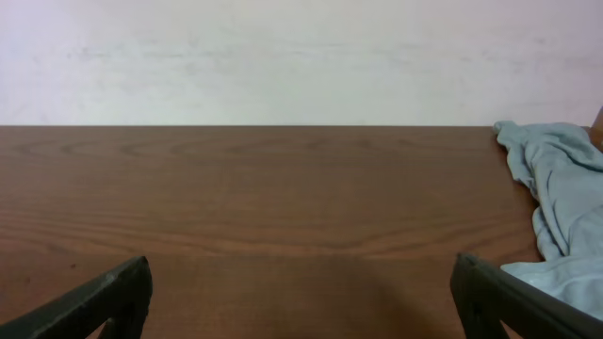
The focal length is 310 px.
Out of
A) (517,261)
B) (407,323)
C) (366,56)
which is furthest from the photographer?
(366,56)

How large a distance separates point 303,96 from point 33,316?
0.546 meters

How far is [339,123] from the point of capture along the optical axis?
23.77 inches

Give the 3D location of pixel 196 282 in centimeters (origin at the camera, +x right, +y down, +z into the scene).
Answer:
(-9.8, 11.0, 29.3)

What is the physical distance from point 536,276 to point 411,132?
0.344 m

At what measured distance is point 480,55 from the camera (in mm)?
529

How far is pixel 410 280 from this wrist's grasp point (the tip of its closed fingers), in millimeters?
239

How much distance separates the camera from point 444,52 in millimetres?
528

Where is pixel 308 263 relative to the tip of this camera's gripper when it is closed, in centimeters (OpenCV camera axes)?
(1.0, 6.3, 21.9)

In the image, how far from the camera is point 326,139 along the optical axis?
0.552 meters

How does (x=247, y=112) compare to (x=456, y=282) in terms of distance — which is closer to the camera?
(x=456, y=282)

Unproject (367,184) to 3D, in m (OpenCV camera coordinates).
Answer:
(0.098, 0.023, 0.433)

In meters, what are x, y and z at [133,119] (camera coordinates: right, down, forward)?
(-0.336, -0.100, 0.617)

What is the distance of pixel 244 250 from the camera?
329 mm

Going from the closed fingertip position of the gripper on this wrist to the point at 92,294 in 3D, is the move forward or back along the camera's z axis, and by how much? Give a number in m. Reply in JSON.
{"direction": "back", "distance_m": 0.025}

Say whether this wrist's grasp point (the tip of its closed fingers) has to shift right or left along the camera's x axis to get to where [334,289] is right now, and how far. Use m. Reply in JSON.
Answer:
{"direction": "right", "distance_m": 0.033}

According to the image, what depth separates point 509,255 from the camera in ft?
1.048

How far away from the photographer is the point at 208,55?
21.42 inches

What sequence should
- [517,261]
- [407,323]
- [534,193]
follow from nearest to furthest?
[407,323] < [517,261] < [534,193]

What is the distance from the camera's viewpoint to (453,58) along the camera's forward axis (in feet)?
1.751

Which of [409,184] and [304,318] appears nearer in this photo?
[304,318]

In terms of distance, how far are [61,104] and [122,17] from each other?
23.8 centimetres

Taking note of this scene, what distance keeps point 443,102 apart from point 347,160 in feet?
0.794

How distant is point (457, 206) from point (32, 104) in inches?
31.25

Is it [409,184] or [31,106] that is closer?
[409,184]

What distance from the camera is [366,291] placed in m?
0.284

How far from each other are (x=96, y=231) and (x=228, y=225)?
0.503 ft
